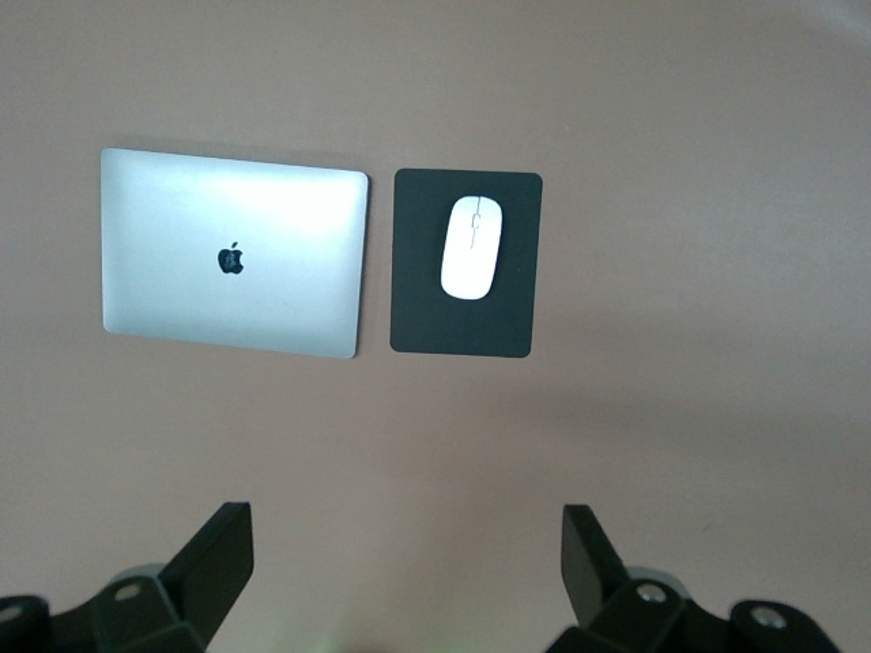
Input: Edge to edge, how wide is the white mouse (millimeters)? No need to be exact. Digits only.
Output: 59
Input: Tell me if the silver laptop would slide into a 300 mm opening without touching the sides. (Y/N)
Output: Y.
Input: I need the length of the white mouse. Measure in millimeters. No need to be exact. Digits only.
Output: 112
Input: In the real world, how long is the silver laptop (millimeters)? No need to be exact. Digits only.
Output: 305
